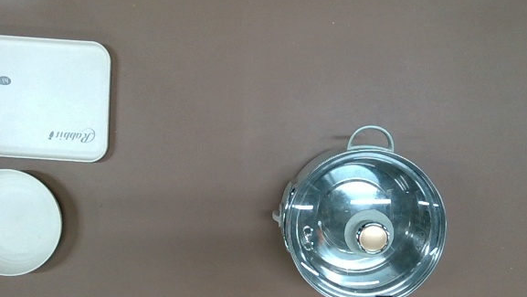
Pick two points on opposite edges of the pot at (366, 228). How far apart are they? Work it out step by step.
Actual size ≈ 24.1 cm
Opposite edges: (304, 277), (422, 172)
Size in the image = √((422 - 304)² + (277 - 172)²) = 158 px
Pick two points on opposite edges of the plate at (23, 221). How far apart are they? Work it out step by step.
Actual size ≈ 17.9 cm
Opposite edges: (31, 175), (31, 270)
Size in the image = 270 - 175 = 95 px
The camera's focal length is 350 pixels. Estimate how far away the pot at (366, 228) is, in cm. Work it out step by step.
Depth = focal length · actual size / size in the image = 350 · 24.1 / 158 = 53.4 cm
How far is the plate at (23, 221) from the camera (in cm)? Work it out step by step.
Depth = focal length · actual size / size in the image = 350 · 17.9 / 95 = 65.9 cm
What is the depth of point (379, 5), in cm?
63.4
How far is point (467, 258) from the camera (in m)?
0.662
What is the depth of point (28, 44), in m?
0.641
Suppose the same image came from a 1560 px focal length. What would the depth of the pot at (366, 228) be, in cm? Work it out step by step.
Depth = focal length · actual size / size in the image = 1560 · 24.1 / 158 = 237.9 cm
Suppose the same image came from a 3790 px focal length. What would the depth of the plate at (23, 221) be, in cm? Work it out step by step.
Depth = focal length · actual size / size in the image = 3790 · 17.9 / 95 = 714.1 cm
